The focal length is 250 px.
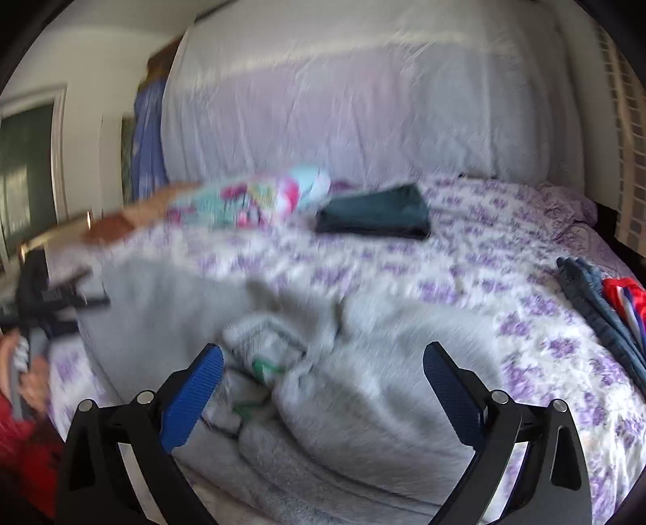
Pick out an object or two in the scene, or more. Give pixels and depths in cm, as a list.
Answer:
- pants [323,384]: 13.5 cm

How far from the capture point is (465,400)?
0.067 meters

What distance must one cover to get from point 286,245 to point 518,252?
0.513 metres

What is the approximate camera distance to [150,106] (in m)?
1.056

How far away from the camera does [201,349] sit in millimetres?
195

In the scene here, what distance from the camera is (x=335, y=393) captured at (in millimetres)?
130

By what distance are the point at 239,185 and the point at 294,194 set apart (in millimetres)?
164

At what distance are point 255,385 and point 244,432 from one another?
1.39 inches

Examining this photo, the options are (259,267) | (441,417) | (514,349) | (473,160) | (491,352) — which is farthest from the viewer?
(473,160)

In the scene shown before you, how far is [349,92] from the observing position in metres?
0.732

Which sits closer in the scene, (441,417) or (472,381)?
(472,381)

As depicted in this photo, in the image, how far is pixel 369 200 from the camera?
0.595 meters

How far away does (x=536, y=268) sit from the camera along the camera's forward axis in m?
0.355

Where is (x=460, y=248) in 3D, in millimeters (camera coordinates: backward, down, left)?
(-450, -52, -276)

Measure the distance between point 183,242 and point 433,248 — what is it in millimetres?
560

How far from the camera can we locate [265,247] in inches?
19.12

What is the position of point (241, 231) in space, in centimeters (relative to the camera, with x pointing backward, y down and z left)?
(-54.5, -9.9, 19.0)

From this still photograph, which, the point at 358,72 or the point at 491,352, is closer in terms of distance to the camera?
the point at 491,352
